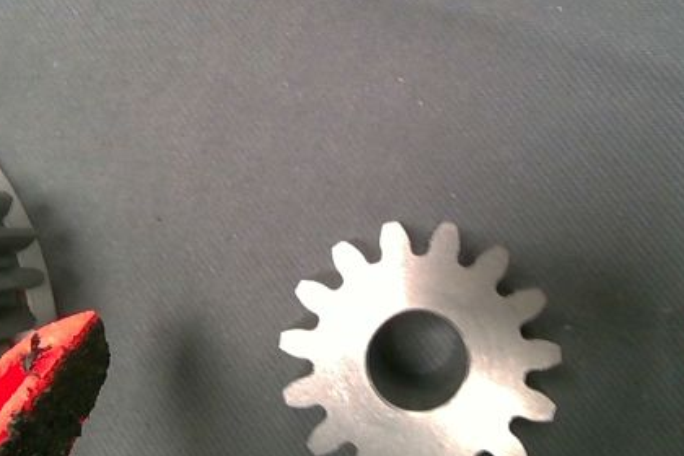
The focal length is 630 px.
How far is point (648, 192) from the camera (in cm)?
12.0
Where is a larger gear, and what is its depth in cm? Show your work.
Pixel: (443, 437)
Opposite edges: (313, 363), (556, 363)
Apparent size = 556 - 313 = 243 px
Actual size ≈ 3.8 cm
Depth = focal length * actual size / apparent size = 630 * 3.8 / 243 = 9.9 cm
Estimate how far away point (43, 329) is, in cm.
8.8
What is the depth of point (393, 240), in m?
0.102
